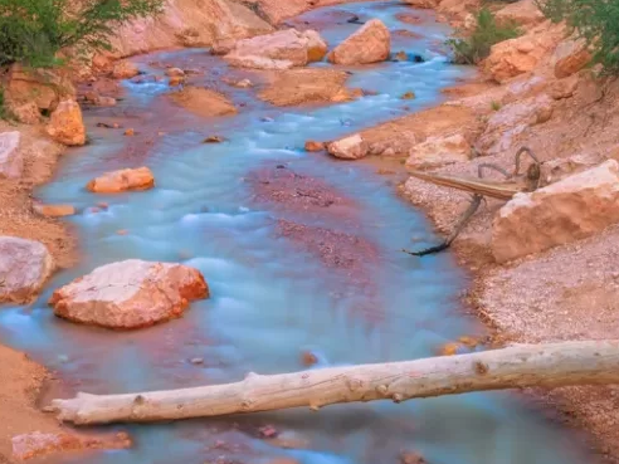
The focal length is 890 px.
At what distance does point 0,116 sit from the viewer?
1122cm

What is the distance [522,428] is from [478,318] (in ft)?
4.72

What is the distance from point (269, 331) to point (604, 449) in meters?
2.55

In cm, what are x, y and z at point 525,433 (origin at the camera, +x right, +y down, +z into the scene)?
(132, 123, 552)

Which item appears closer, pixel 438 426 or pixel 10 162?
pixel 438 426

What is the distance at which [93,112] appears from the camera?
12426 millimetres

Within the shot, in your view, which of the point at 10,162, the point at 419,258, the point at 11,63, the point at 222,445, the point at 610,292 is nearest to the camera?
the point at 222,445

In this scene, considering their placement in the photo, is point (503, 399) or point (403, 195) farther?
point (403, 195)

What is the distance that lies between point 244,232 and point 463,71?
805cm

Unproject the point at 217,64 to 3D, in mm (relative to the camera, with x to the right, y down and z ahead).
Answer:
(-1628, -2946, 15627)

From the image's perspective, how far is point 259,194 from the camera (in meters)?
9.44

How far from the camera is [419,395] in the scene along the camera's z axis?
5.28 m

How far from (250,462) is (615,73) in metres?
6.08

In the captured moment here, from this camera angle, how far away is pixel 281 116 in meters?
12.6

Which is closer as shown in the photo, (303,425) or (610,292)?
(303,425)

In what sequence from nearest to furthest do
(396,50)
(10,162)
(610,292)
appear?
1. (610,292)
2. (10,162)
3. (396,50)

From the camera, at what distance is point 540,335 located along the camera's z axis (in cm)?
645

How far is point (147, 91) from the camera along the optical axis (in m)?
13.7

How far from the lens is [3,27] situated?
11.6 metres

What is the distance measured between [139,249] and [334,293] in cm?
194

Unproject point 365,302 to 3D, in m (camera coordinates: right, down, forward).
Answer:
(0.45, 0.56, 7.15)

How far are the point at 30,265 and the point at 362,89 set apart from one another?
7.99m

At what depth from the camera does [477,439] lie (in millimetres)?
5492
